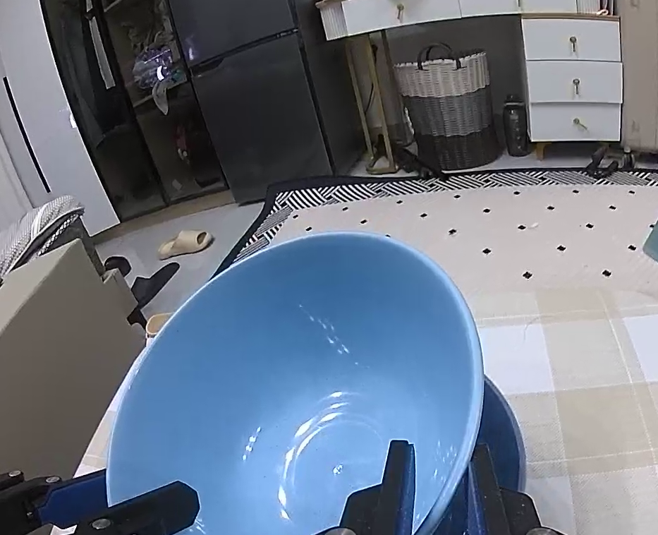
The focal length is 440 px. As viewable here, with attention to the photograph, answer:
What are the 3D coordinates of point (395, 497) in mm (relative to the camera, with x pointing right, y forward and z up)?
(13, 85, -50)

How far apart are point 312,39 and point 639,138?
1.374 metres

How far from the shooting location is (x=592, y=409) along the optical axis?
0.281m

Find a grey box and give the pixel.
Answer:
[22, 344]

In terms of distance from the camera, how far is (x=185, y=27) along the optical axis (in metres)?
1.643

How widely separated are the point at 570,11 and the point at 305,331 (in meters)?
1.649

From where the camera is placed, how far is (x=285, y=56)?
1.611 m

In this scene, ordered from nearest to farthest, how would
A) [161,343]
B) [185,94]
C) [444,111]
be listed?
[161,343] < [444,111] < [185,94]

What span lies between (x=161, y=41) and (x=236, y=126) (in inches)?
26.99

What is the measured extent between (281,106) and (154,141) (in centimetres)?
89.0

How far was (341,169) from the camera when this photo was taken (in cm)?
191.4

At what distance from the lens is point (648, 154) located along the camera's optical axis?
141.9 centimetres

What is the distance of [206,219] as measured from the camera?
2172mm

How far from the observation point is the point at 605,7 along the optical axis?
1192 mm

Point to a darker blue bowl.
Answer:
(501, 449)

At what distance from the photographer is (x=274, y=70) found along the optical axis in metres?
1.656

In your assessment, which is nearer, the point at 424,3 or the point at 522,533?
the point at 522,533

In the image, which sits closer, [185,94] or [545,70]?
[545,70]

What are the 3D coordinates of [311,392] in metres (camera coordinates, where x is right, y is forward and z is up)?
(-0.010, 0.224, -0.065)
